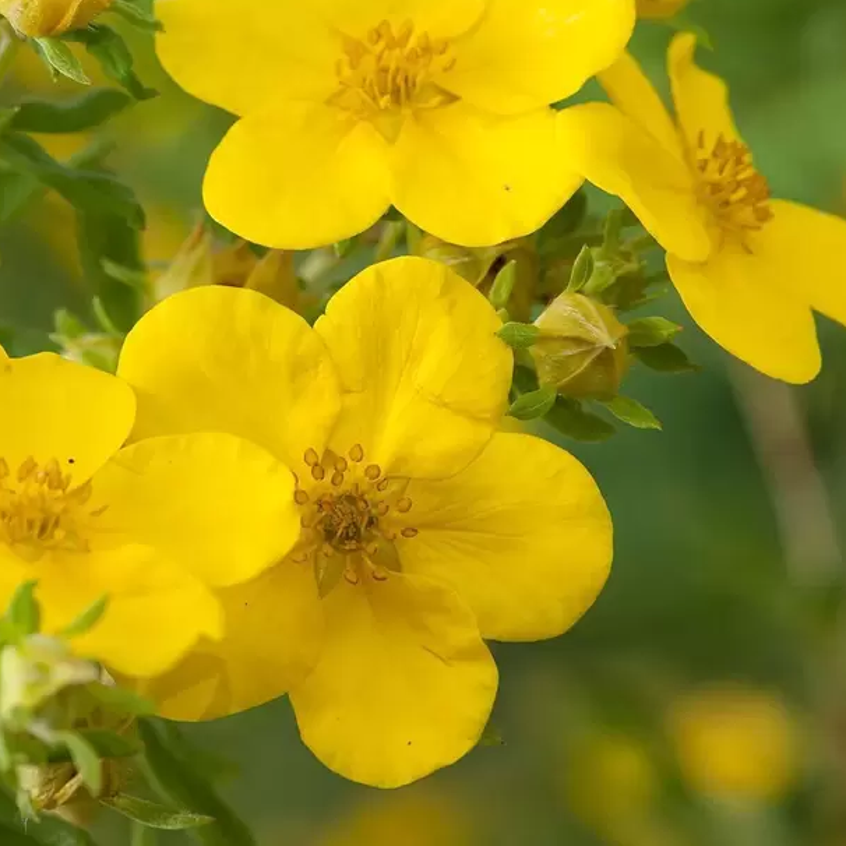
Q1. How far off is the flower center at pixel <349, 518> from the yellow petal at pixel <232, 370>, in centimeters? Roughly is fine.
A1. 1 cm

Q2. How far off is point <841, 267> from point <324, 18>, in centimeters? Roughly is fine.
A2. 4 cm

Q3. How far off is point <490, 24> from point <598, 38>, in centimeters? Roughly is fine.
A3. 1 cm

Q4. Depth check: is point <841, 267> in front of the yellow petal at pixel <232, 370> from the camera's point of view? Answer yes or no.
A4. no

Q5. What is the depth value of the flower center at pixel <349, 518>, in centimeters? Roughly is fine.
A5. 14 cm

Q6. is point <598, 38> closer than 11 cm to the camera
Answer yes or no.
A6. no

